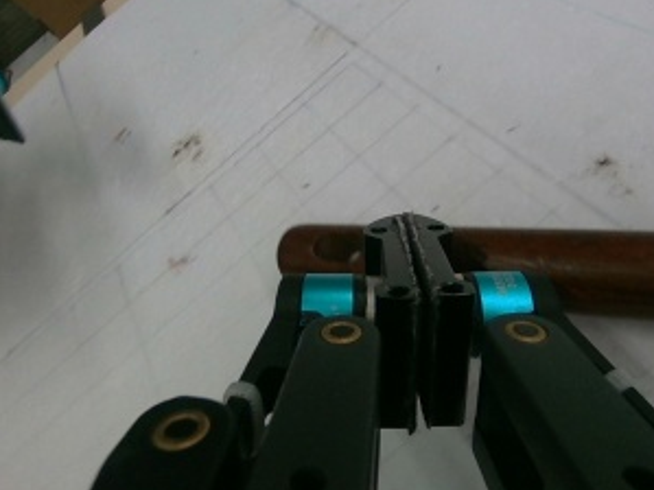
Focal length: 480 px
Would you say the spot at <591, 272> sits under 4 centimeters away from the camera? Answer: no
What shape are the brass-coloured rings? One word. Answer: Round
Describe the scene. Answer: A black robot gripper with its jaws together is in front of a smooth brown rod that looks like a wooden handle. The rod lies on a whitish surface marked with thin lines and a few dark smudges.
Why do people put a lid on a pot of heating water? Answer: To make it boil faster
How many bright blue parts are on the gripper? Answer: There are two bright blue parts on the gripper.
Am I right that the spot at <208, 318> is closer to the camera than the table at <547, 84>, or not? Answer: no
